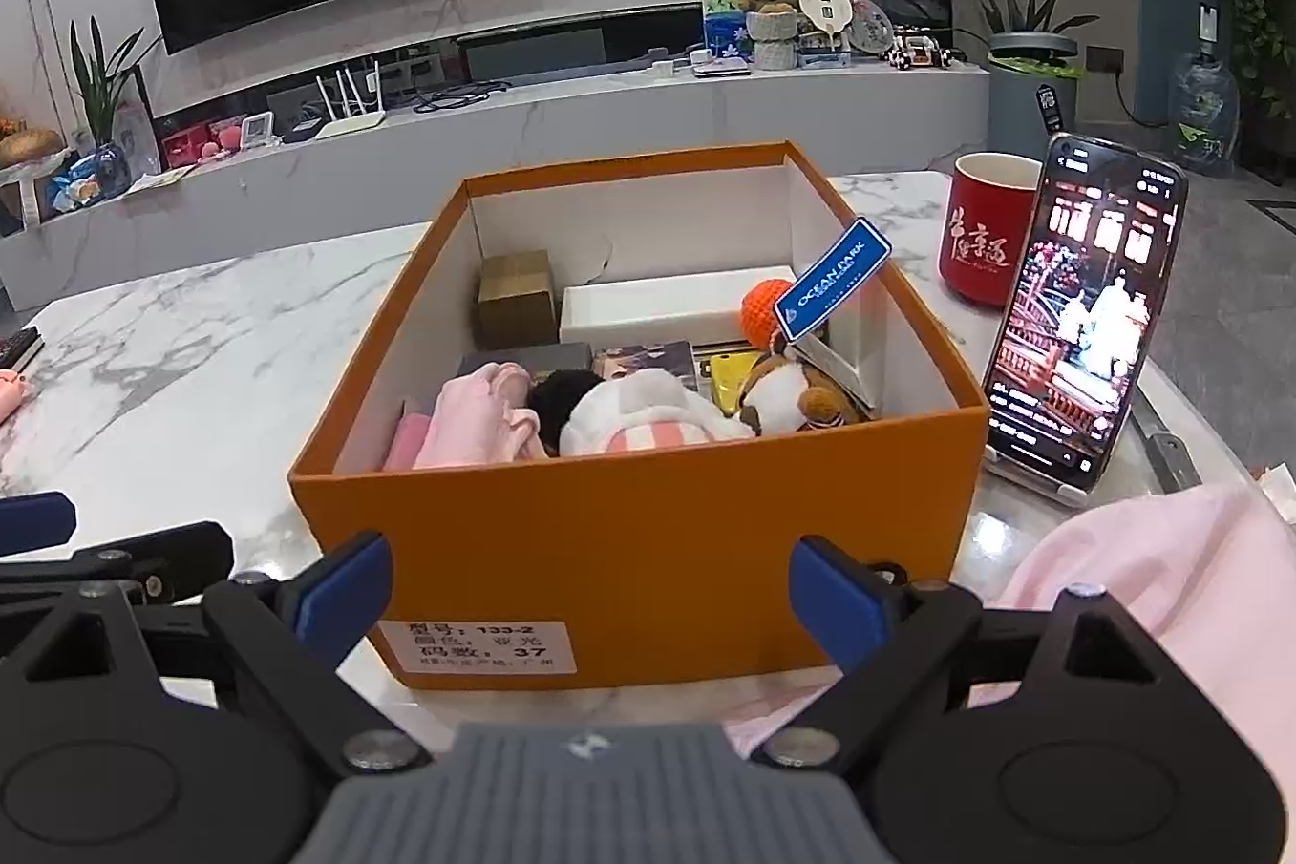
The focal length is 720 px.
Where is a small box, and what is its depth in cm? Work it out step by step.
Position in the image: (518, 312)
Endpoints: (477, 305), (553, 295)
Span in the image = sqrt((553 - 477)^2 + (305 - 295)^2) = 77 px
Actual span ≈ 4.6 cm
Distance from the camera = focal length * actual span / span in the image = 720 * 4.6 / 77 = 43.0 cm
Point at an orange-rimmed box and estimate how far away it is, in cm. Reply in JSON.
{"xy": [655, 558], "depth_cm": 21.9}
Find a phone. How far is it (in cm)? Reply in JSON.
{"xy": [1095, 264], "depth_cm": 26.5}
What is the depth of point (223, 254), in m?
2.06
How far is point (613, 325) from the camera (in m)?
0.44
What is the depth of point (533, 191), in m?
0.45
